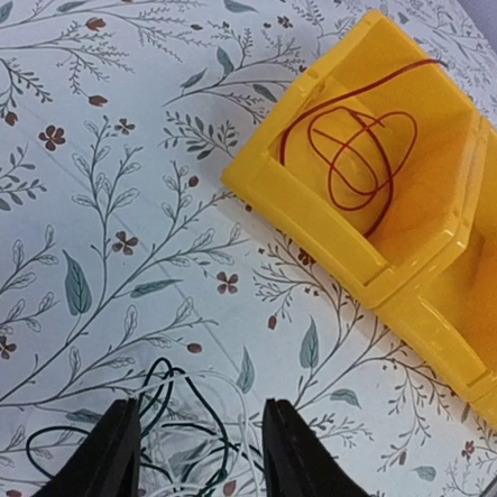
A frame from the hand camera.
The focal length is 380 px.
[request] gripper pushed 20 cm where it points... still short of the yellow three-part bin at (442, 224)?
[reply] no
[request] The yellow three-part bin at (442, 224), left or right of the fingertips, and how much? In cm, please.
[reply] 13.2 cm right, roughly.
